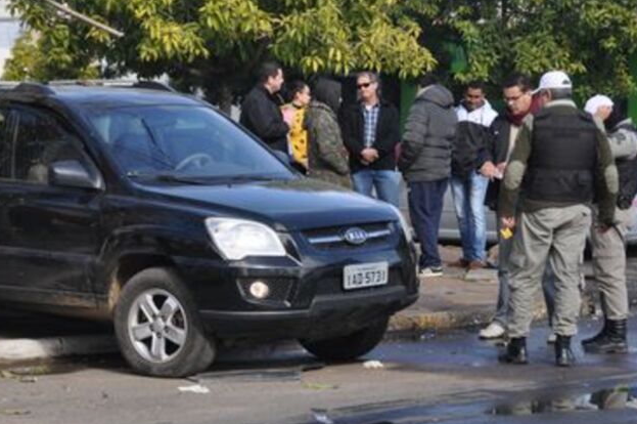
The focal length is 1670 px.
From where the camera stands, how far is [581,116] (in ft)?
36.4

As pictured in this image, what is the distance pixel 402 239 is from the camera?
36.1 ft

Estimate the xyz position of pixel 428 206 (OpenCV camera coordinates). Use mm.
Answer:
(1038, -53, 15734)

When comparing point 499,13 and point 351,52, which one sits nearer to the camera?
point 351,52

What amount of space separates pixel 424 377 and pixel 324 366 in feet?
2.81

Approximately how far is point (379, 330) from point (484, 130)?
17.5 ft

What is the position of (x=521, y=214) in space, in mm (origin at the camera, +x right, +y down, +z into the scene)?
(1361, 17, 11218)

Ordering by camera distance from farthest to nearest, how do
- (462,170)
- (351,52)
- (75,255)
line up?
(351,52)
(462,170)
(75,255)

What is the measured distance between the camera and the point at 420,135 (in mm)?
15653

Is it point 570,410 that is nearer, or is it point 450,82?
point 570,410

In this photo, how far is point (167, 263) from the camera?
34.4 ft

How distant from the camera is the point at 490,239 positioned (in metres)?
19.4

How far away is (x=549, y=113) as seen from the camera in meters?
11.1

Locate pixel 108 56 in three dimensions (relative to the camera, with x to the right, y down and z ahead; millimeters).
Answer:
(-2815, -2081, 22346)

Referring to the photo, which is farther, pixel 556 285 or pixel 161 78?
pixel 161 78

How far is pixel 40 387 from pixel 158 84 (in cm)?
310

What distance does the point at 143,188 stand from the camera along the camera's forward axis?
10635 millimetres

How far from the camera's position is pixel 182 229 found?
10.3 m

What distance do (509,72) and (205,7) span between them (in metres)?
11.7

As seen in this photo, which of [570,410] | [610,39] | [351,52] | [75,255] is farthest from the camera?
[610,39]

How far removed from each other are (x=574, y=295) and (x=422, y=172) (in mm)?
4764

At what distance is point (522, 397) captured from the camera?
9681 mm

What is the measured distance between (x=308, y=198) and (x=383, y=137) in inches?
193
